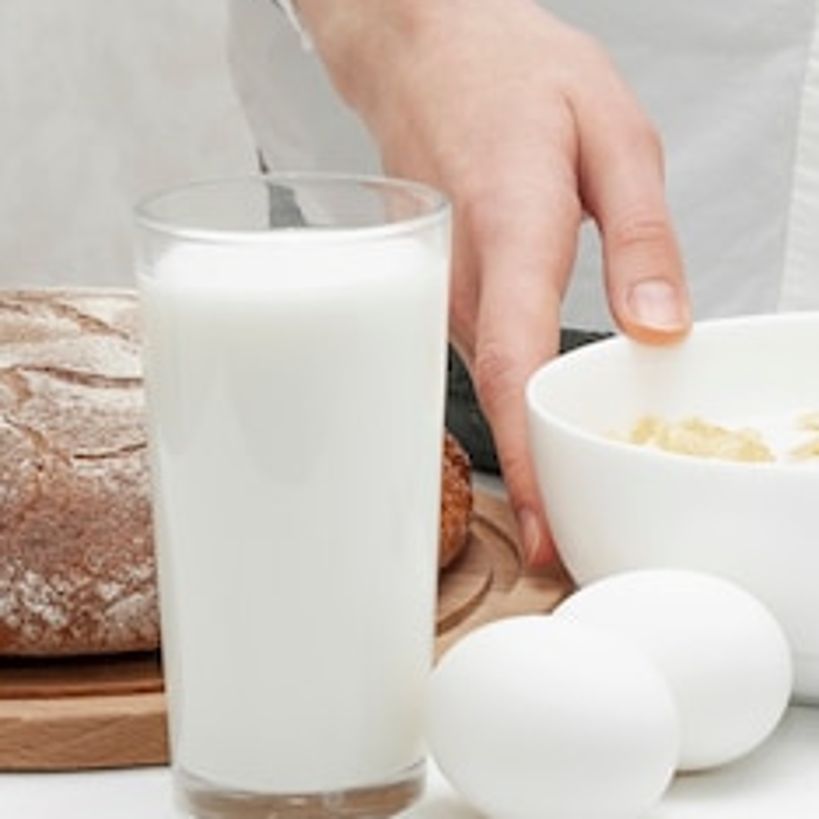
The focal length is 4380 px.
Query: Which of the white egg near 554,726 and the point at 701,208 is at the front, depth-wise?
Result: The white egg near 554,726, by the look of it.
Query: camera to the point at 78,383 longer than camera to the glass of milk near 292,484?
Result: yes
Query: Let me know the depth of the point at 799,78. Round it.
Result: I'd estimate 136 cm.
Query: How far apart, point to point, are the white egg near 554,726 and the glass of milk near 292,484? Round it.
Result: Straight line: 7 cm.
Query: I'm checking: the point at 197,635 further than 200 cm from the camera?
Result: no
